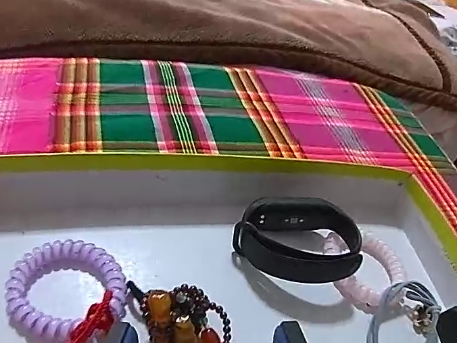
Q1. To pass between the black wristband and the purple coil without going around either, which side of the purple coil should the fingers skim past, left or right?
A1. Right

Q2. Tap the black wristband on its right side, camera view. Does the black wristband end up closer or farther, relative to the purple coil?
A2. Closer

